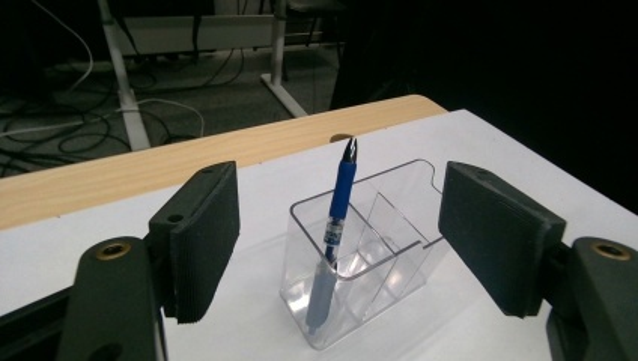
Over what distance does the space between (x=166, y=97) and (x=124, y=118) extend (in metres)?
0.253

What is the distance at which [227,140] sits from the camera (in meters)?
0.445

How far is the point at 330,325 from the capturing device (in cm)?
21.4

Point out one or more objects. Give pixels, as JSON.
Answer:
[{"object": "blue pen", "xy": [334, 226]}]

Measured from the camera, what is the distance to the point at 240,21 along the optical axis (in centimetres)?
149.3

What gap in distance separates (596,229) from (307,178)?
354 millimetres

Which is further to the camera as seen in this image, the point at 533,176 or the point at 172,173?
the point at 533,176

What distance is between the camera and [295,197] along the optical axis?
0.355 meters

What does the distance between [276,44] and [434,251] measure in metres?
1.606

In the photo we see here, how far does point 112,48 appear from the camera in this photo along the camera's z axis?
4.259 feet

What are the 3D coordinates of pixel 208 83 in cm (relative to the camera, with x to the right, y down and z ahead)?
(-60.6, -53.2, 178.1)

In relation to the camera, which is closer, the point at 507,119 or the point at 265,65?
the point at 507,119

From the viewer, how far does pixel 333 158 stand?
413mm

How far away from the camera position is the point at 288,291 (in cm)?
25.3

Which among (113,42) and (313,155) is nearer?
(313,155)

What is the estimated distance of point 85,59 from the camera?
1693 mm

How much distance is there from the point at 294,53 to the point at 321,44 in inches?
11.95

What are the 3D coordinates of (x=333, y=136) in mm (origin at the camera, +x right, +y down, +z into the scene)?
(21, -66, 487)
